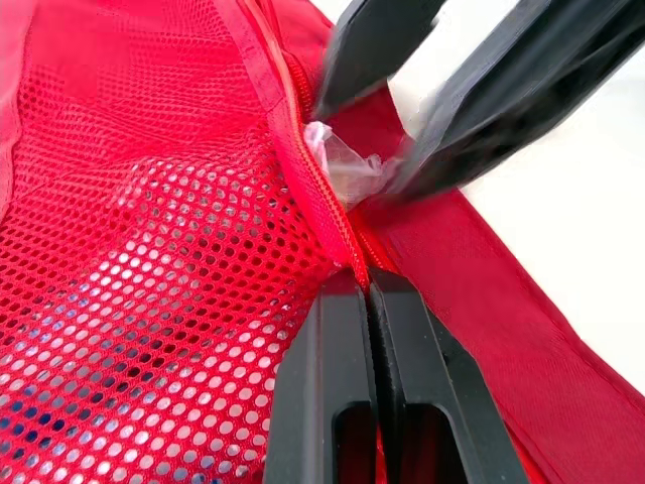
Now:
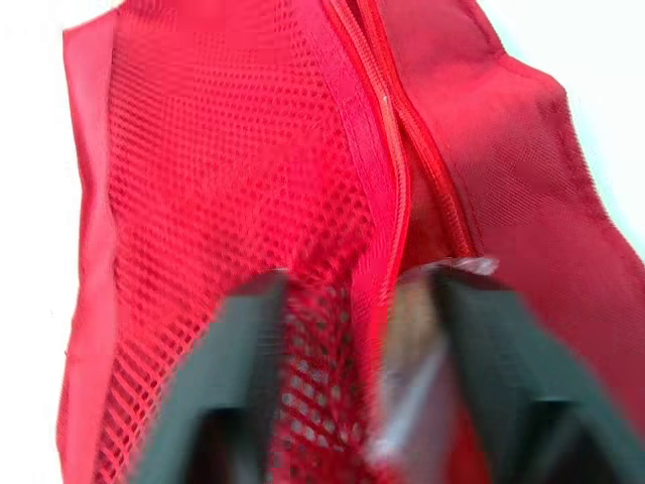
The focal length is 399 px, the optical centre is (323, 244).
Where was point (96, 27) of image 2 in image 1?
out of view
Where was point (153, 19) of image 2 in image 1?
out of view
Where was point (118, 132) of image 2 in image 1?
out of view
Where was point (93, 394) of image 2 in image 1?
out of view
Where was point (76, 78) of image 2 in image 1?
out of view
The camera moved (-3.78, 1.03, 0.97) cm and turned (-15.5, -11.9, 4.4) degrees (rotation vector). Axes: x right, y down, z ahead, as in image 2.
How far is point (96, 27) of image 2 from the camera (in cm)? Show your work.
Same point in image 1: out of view, so can't triangulate
Depth ≈ 17.9 cm
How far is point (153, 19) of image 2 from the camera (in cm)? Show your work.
Same point in image 1: out of view, so can't triangulate
Depth ≈ 17.1 cm
